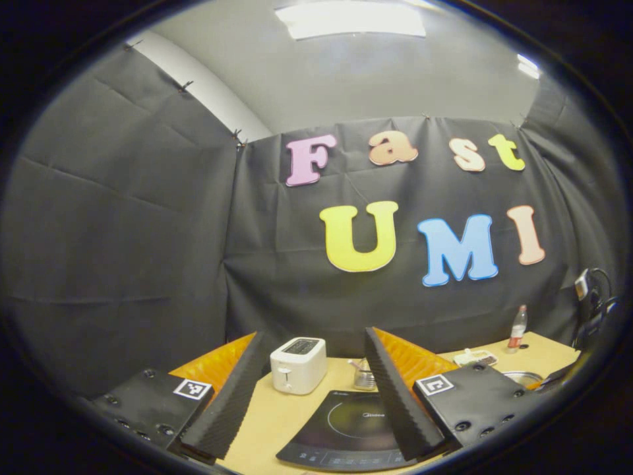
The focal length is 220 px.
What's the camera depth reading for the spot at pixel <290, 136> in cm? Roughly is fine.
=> 122 cm
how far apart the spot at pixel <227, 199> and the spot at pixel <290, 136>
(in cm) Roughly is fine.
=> 62 cm
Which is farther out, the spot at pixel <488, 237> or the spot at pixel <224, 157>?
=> the spot at pixel <224, 157>
